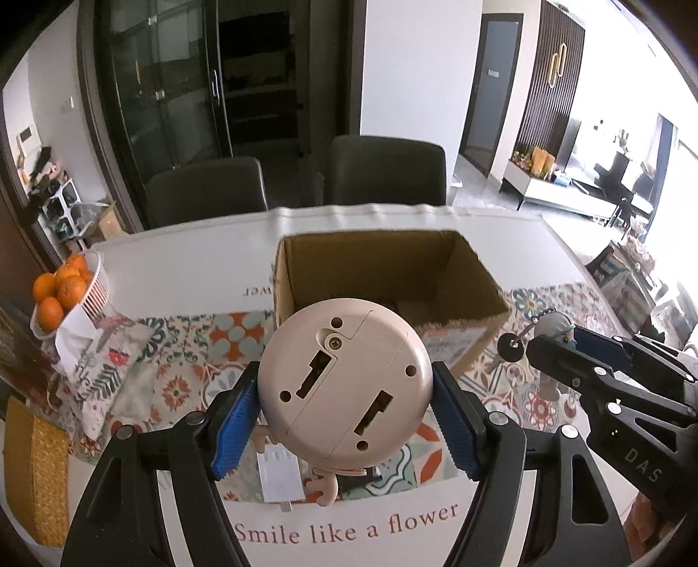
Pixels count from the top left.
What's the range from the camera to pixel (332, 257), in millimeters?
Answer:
Close to 342mm.
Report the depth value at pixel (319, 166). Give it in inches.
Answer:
Pixel (319, 166) sits about 61.5in away.
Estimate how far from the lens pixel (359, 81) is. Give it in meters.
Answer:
I'd say 0.985m.
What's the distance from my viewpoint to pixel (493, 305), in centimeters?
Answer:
Estimated at 27.0cm.
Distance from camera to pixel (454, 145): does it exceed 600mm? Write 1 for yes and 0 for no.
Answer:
1
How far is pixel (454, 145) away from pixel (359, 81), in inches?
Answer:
~26.6in
